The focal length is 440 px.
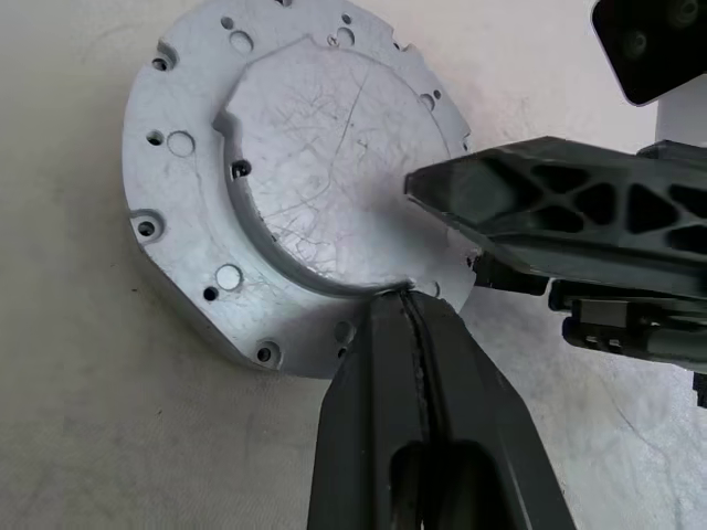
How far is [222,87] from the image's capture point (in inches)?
3.59

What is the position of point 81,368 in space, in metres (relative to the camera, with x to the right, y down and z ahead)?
(-0.066, 0.025, 0.104)

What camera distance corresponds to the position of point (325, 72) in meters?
0.101

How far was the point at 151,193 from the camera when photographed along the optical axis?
0.262 feet

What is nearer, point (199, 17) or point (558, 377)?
point (199, 17)

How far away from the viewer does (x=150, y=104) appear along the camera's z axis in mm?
83

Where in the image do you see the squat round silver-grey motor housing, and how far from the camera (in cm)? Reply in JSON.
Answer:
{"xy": [299, 188], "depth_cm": 9.2}

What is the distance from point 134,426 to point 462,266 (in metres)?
0.091

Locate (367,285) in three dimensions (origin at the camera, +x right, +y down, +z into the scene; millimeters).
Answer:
(3, 4, 96)

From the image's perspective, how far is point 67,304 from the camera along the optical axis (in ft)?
0.349

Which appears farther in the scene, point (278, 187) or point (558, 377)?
point (558, 377)

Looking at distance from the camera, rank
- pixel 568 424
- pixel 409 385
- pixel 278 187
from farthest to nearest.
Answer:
pixel 568 424
pixel 278 187
pixel 409 385

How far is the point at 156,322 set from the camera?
0.114 m

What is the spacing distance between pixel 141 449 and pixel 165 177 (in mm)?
69

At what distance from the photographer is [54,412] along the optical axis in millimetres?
100

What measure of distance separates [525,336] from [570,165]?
11.4 cm

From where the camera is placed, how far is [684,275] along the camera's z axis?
8.6cm
